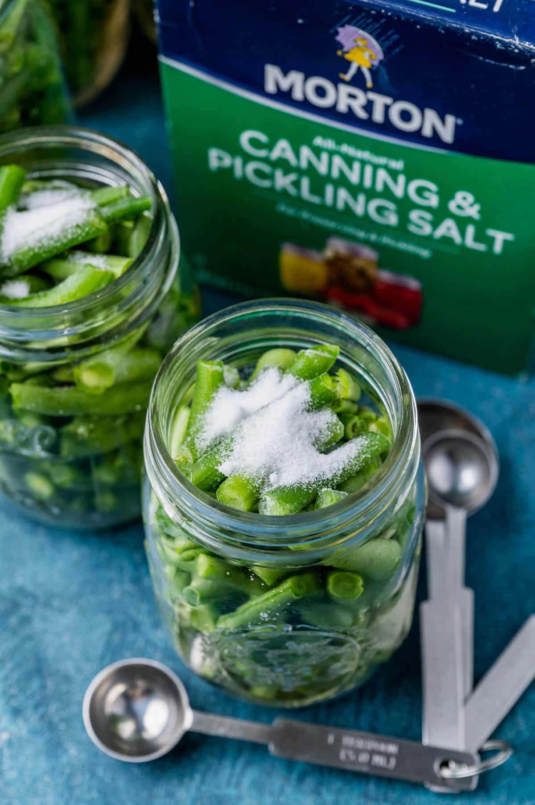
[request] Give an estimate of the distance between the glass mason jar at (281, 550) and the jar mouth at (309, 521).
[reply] 0.6 in.
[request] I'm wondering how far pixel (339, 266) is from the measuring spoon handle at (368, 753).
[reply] 6.8 in.
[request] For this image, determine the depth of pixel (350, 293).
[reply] 22.2 in.
